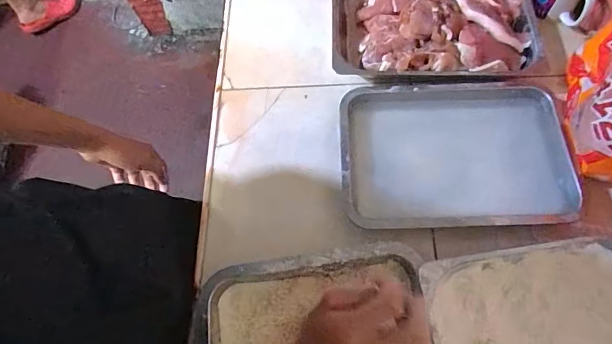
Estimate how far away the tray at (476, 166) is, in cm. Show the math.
Edges: (341, 163), (571, 155)
True size ~ 31.7 cm
Size in the image = sqrt((571 - 341)**2 + (163 - 155)**2) = 230 px
Focal length ~ 400 px
Distance = focal length * true size / size in the image = 400 * 31.7 / 230 = 55.1 cm
